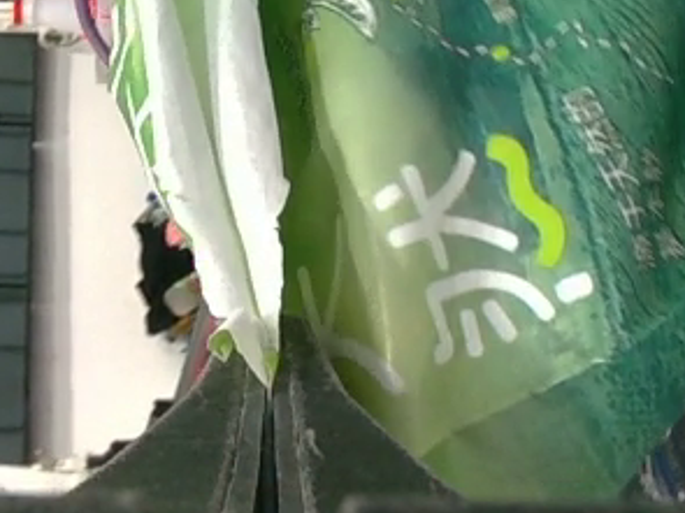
Prompt: Estimate, in the real 3D scene, the distance from the green bag at 586,135 to point 642,425. (Unit: centimeters) Tell me briefly.
Response: I get 4.4 cm.

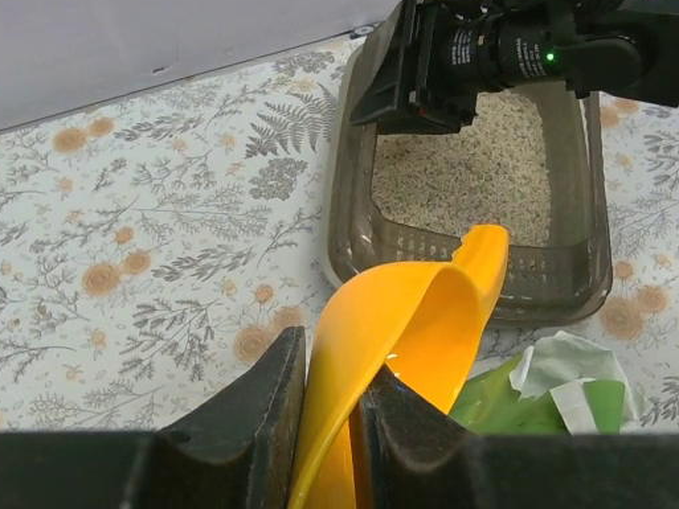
Prompt: Estimate, in the real 3D scene, the distance from the box at 348,222 to point 279,187. (Unit: centimeters) Tell me briefly.
Response: I get 15.5 cm.

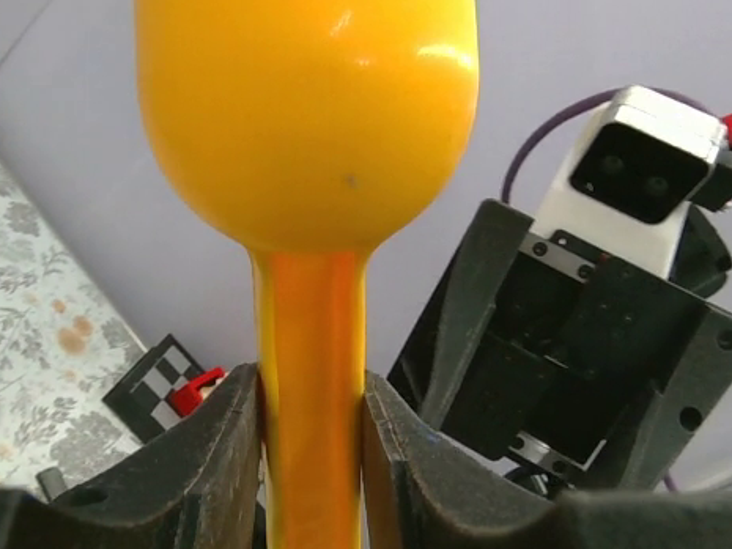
Prompt: Estimate, in the real 3D scene, the distance from the yellow scoop at 306,82 to point 598,490. (Unit: centimeters) Tell me briefly.
Response: I get 19.5 cm.

